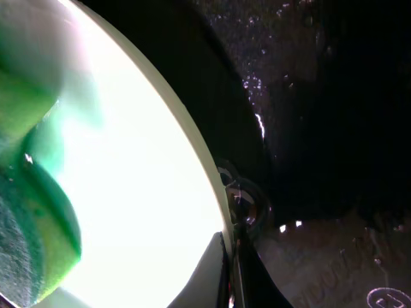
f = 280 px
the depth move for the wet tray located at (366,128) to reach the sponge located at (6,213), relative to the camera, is farther
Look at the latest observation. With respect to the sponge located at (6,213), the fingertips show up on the right side of the frame.
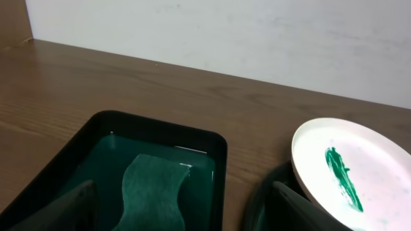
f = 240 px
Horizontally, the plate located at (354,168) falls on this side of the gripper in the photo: right
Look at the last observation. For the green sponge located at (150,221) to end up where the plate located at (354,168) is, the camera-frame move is 261 mm right, 26 mm up and 96 mm forward.
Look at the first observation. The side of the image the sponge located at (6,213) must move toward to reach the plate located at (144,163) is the right.
